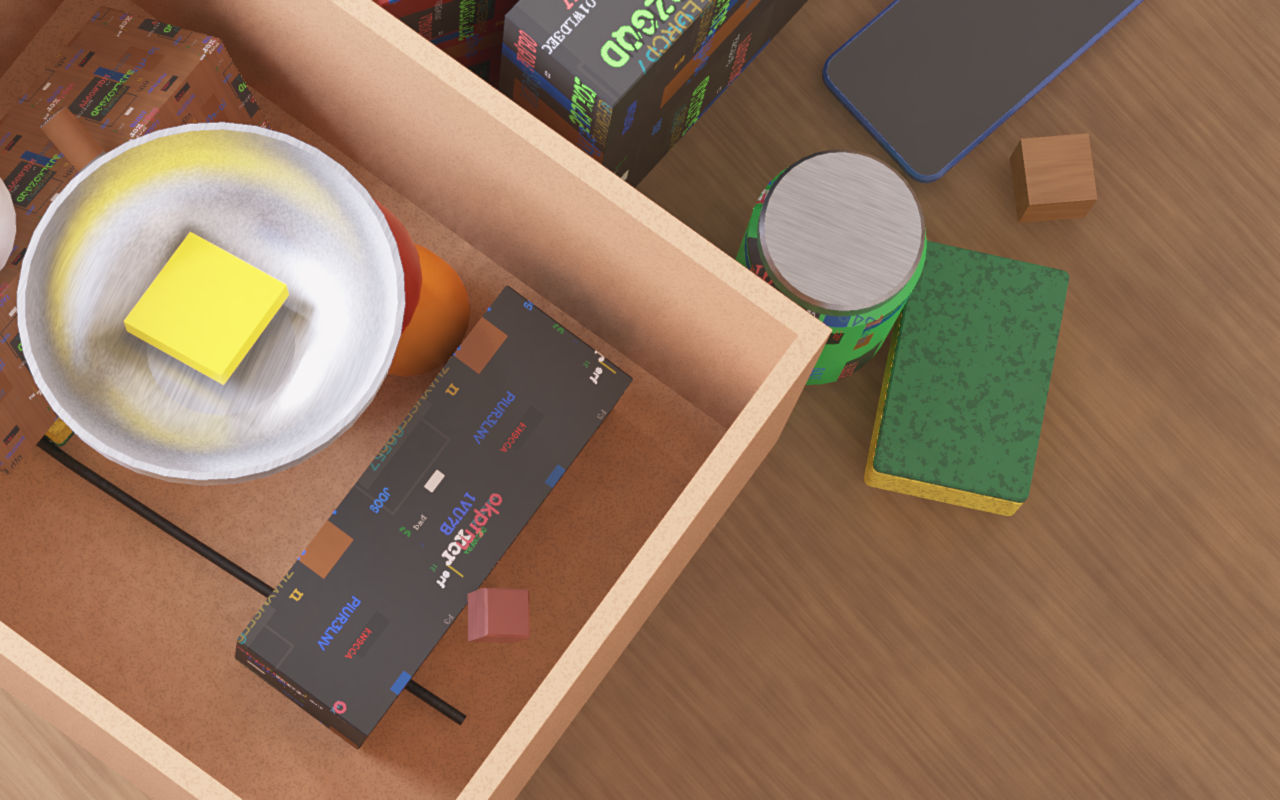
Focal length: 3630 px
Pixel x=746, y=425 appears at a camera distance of 145 centimetres.
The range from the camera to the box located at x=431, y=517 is 157 centimetres.
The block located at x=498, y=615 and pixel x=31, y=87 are 32 centimetres apart.
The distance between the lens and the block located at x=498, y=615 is 155 centimetres.
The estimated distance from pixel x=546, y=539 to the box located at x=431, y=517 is 10 centimetres.
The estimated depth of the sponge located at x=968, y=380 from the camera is 165 centimetres.
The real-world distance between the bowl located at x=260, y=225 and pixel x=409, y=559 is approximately 16 centimetres.
